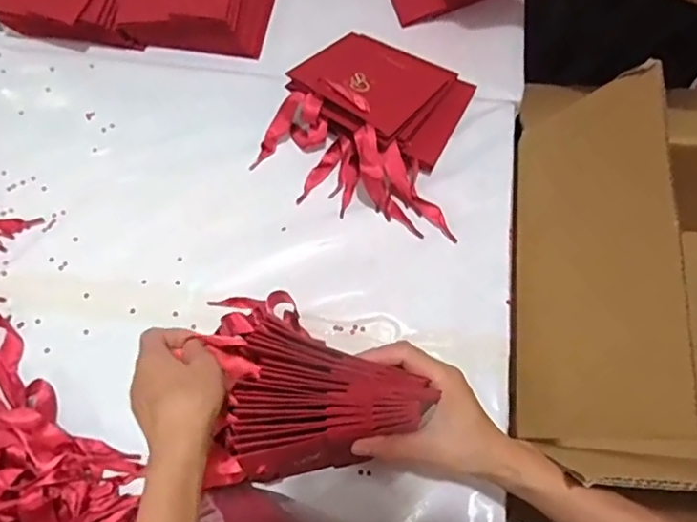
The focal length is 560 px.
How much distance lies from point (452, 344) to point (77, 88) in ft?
1.772

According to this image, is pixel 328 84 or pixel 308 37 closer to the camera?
pixel 328 84

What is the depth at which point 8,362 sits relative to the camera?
557 millimetres

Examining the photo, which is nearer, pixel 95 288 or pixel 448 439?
pixel 448 439

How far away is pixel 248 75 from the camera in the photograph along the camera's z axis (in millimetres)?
704

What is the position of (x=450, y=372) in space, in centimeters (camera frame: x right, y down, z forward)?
(8.2, 9.0, 45.2)

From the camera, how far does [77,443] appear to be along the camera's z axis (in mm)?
527

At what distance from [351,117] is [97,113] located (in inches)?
12.26

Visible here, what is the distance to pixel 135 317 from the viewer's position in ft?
1.923

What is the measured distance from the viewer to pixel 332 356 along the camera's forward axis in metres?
0.438

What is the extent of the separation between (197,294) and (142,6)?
361mm

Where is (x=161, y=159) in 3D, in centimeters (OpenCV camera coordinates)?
(-21.8, -11.8, 65.9)

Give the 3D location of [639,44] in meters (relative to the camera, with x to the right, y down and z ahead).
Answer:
(0.401, -0.299, 0.776)

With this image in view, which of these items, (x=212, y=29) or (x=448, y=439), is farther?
(x=212, y=29)

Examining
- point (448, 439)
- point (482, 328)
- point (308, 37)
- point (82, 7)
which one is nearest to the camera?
point (448, 439)

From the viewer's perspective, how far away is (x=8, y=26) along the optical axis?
0.712 metres

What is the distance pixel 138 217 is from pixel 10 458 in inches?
10.50

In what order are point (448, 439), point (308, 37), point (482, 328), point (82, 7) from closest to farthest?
point (448, 439), point (482, 328), point (82, 7), point (308, 37)

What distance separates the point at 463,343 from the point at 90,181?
0.451 meters

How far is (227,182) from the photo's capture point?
64.9 centimetres

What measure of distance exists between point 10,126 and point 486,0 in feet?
2.067

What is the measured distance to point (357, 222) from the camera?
627 mm

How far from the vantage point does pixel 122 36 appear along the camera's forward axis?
71.0cm
